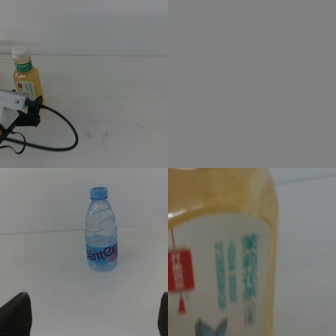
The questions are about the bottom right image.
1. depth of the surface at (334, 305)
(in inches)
About 9.9 in.
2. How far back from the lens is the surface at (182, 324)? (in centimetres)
23.4 cm or so.
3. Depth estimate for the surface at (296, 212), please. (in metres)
I'd estimate 0.379 m.
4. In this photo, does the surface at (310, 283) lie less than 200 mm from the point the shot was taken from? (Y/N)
N
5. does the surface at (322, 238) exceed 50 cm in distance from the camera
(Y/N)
N
